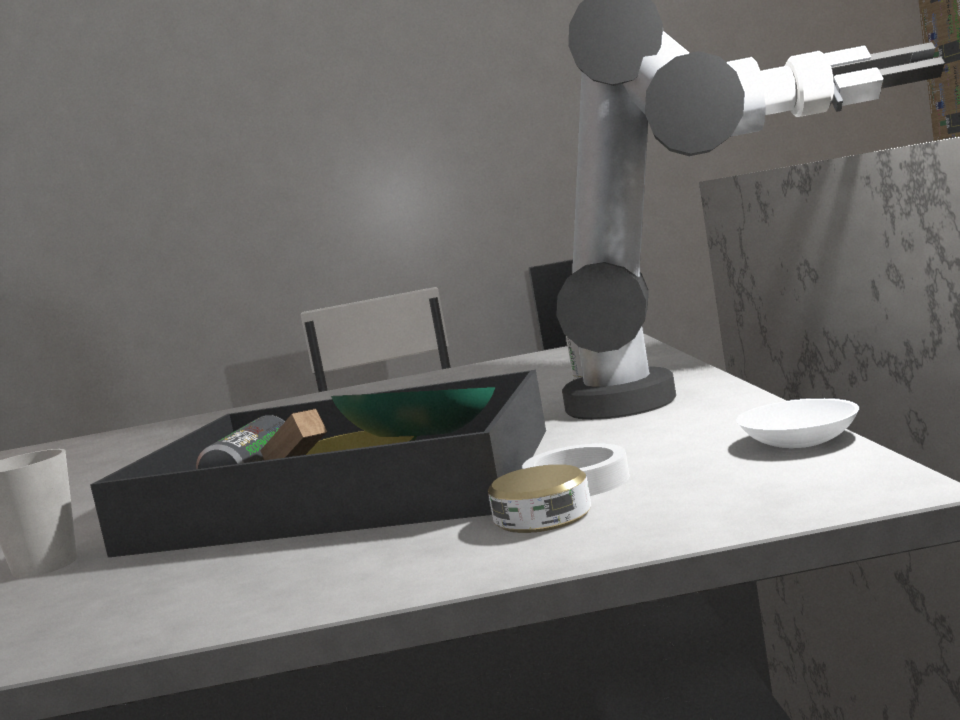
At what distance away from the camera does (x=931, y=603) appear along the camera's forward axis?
3.804ft

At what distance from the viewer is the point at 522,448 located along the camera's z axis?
991mm

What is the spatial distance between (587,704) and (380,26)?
9.522 ft

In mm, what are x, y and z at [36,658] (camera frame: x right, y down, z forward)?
(-328, 221, 718)

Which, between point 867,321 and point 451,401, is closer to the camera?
point 451,401

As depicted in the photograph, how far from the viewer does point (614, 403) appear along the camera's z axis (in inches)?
45.14

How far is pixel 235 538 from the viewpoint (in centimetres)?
91.9

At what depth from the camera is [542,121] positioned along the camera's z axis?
4098 millimetres

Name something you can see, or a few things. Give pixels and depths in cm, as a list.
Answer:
- can (539, 498): 78.8 cm
- cup (36, 513): 92.0 cm

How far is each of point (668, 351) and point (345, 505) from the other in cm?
79.8

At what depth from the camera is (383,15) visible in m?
3.95

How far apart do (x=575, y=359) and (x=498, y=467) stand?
48.5 cm

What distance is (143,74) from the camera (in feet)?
12.56

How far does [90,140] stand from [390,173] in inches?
46.70

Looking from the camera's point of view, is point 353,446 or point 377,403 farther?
point 353,446

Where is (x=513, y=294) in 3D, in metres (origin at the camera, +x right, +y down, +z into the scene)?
(0.144, -0.281, 4.164)

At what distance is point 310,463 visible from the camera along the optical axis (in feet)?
2.92

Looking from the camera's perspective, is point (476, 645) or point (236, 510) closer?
point (236, 510)
